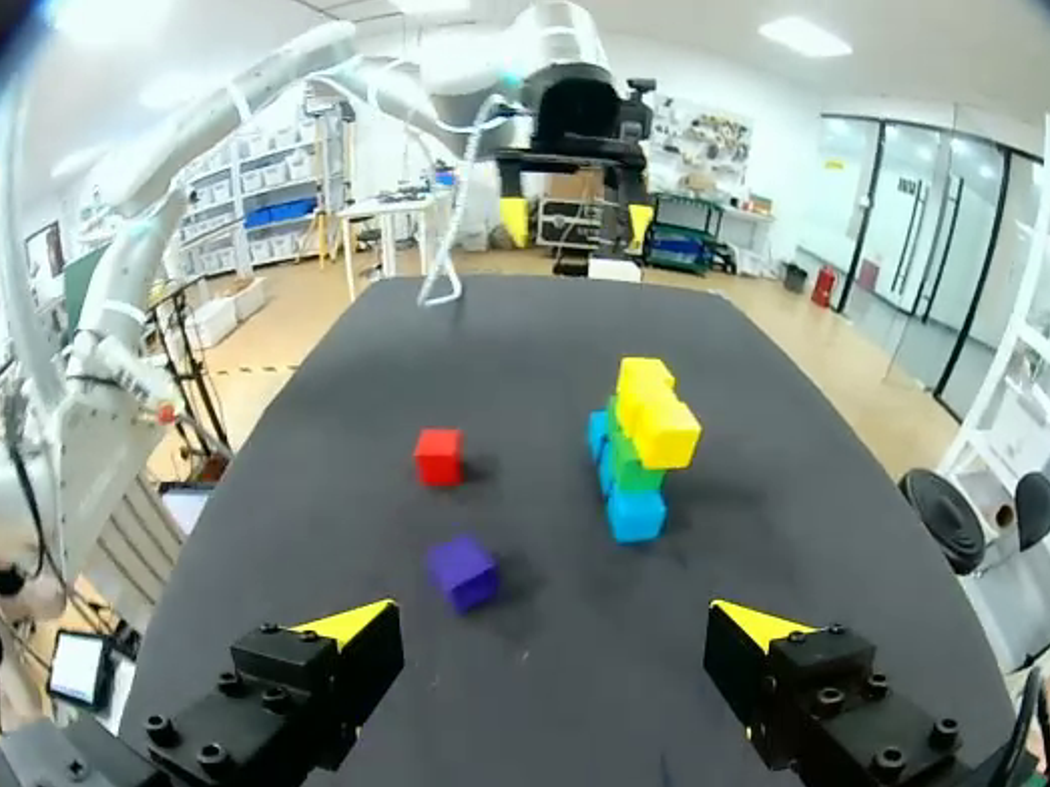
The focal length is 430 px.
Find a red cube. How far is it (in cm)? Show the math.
Position in the image: (438, 452)
Opposite edges: (437, 430), (437, 484)
Size in pixels = 484 - 430 = 54 px
Real size ≈ 4.1 cm
Depth = focal length · real size / size in pixels = 430 · 4.1 / 54 = 32.6 cm
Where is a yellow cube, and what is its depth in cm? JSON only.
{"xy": [665, 434], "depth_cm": 24.7}
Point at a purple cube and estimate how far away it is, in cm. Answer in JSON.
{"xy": [460, 565], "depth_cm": 22.6}
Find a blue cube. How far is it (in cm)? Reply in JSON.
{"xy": [639, 514], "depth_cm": 27.4}
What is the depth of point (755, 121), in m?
3.18
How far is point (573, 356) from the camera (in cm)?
49.2
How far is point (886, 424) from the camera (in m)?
2.05
